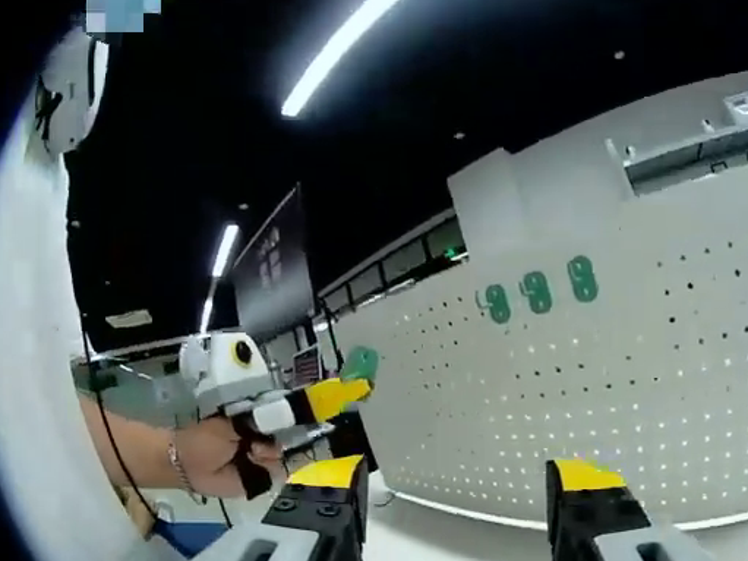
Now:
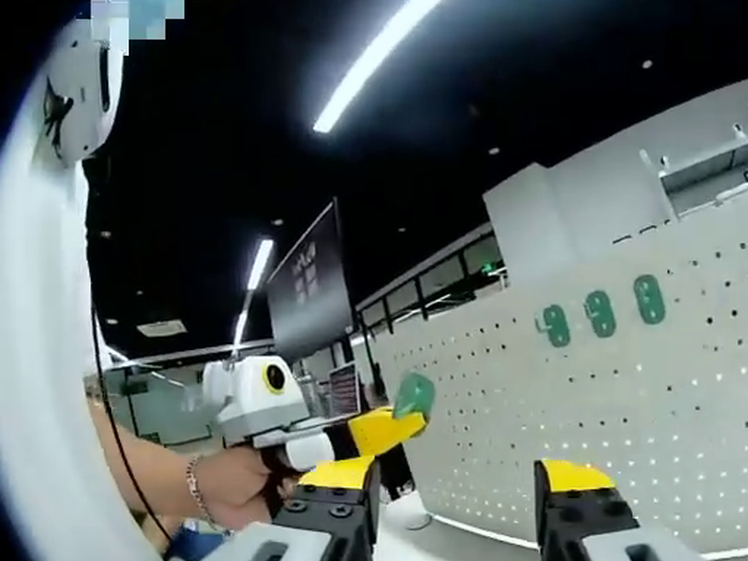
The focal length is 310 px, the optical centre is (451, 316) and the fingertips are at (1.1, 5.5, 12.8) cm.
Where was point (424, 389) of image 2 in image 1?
[369, 359]
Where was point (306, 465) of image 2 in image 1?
[271, 428]
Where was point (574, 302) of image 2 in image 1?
[515, 281]
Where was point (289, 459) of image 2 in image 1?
[256, 424]
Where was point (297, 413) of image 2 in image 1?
[263, 385]
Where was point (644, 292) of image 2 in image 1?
[580, 271]
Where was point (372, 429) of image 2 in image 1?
[325, 395]
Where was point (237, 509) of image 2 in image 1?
[213, 475]
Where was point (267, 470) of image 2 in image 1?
[237, 437]
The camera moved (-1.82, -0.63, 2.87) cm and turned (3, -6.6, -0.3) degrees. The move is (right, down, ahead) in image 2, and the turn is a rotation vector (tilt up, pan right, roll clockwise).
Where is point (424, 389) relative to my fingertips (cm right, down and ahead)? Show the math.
Same point in image 1: (369, 359)
Lens distortion: too large to triangulate
Estimated depth ≈ 20.2 cm
Right of the camera = (x − centre x) × depth / focal length = (424 − 451) × 20.2 / 310 = -1.8 cm
Down from the camera = (y − centre y) × depth / focal length = (389 − 316) × 20.2 / 310 = 4.8 cm
Offset = (right, down, depth) − fingertips = (-1.8, 4.8, 20.2) − (1.1, 5.5, 12.8) = (-2.9, -0.7, 7.4) cm
Between the fingers? no
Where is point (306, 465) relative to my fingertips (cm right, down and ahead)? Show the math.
Same point in image 1: (271, 428)
Lens distortion: too large to triangulate
Estimated depth ≈ 17.4 cm
Right of the camera ≈ -9.7 cm
Down from the camera ≈ 10.0 cm
Offset = (right, down, depth) − fingertips = (-9.7, 10.0, 17.4) − (1.1, 5.5, 12.8) = (-10.8, 4.5, 4.6) cm
Between the fingers? no
